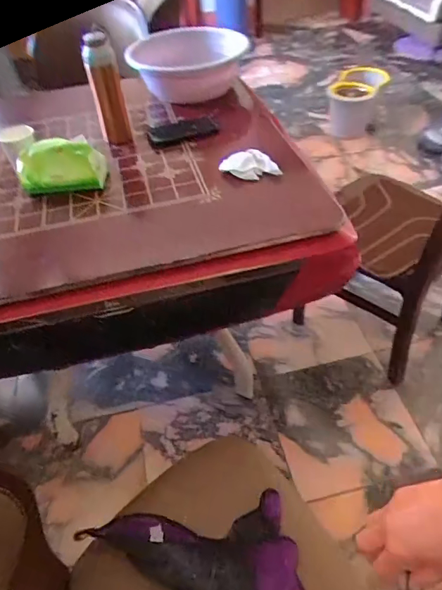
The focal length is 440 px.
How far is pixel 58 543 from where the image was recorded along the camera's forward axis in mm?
1229

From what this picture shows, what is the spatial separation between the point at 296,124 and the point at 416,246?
68.47 inches

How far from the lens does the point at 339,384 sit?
1500mm

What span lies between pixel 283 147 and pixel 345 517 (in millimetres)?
976

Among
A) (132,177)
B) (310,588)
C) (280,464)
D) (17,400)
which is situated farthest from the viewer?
(17,400)

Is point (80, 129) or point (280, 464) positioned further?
point (280, 464)

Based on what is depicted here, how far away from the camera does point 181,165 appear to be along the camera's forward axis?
3.195ft

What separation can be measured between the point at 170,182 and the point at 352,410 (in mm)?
952

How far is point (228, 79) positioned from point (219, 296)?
0.71m

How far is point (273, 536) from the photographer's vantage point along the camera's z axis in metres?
0.74

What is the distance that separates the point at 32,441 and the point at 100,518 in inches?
12.73

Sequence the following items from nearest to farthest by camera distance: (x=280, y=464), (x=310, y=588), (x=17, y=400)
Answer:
(x=310, y=588) < (x=280, y=464) < (x=17, y=400)

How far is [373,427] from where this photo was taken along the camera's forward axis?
1.39 metres

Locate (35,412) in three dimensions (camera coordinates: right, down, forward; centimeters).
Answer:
(-61.6, 39.2, 147.5)

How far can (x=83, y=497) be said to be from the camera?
1293 millimetres

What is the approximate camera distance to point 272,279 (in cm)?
81.5

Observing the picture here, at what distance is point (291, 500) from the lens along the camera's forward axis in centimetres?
82.1

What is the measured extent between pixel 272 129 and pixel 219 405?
86.3 cm

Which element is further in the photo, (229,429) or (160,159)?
(229,429)

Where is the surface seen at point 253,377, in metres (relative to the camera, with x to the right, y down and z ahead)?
(0.112, 0.283, 1.520)

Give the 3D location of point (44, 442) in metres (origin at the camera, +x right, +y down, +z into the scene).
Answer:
(-0.549, 0.459, 1.382)

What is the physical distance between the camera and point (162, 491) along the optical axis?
2.647 ft

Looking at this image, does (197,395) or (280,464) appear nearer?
(280,464)
